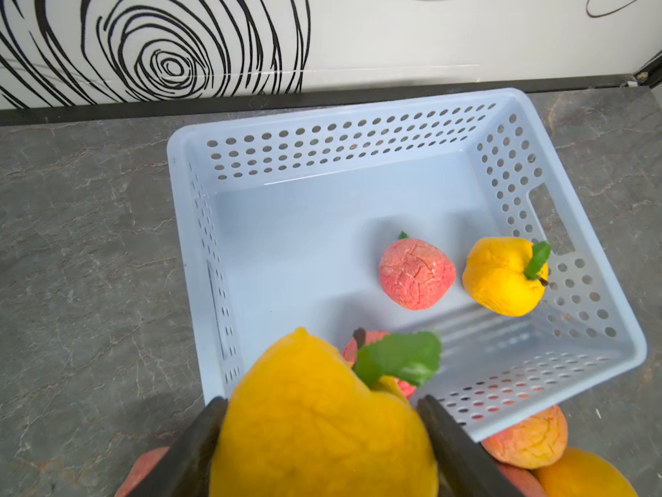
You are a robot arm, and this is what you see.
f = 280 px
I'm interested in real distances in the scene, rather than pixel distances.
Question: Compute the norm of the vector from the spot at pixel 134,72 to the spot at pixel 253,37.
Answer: Estimated: 0.131 metres.

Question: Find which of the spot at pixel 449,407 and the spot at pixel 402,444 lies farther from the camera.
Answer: The spot at pixel 449,407 lies farther out.

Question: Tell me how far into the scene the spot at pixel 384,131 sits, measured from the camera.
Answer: I'd estimate 0.276 metres.

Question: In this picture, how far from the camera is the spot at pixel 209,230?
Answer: 0.236 metres from the camera.

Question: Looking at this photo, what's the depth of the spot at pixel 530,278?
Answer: The depth is 0.256 metres.

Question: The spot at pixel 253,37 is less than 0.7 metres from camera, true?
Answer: Yes

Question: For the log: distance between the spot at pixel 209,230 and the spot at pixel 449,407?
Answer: Around 0.248 metres.

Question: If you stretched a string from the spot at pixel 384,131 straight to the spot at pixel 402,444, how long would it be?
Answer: About 0.259 metres apart.

